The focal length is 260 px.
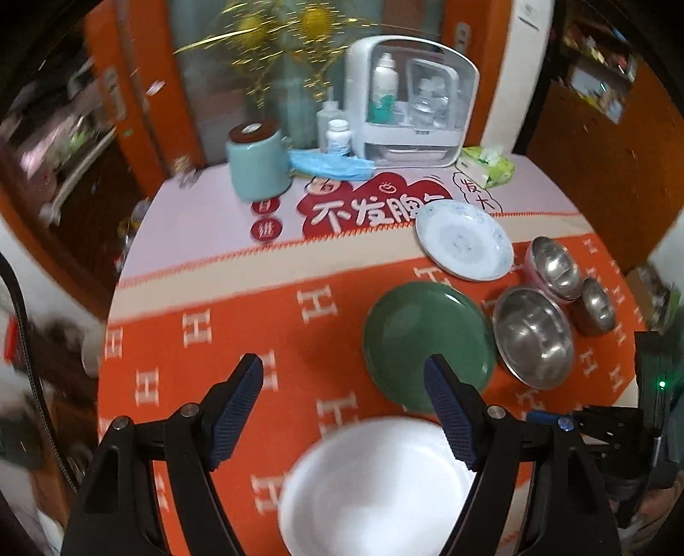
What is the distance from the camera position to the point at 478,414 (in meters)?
0.07

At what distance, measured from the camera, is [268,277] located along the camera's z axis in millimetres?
373

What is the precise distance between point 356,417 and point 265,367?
0.12 meters

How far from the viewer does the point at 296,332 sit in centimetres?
32.9

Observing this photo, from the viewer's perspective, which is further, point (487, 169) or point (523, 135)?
point (523, 135)

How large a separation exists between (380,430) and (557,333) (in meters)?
0.30

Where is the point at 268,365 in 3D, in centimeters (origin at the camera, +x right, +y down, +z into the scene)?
(-8.7, 9.2, 30.4)

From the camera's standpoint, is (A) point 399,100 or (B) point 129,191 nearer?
(A) point 399,100

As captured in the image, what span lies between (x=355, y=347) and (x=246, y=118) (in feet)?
1.91

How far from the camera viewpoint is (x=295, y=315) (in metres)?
0.34

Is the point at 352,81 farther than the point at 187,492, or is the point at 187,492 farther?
the point at 352,81

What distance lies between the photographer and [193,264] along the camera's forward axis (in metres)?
0.39

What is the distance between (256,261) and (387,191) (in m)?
0.29

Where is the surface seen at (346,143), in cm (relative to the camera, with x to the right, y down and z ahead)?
(1.3, -30.5, 48.6)

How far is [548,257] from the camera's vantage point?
0.34m

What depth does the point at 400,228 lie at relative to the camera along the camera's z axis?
43.1 centimetres

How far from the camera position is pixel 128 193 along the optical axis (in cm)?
119.2

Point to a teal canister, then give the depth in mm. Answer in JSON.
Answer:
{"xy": [257, 165], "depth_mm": 401}
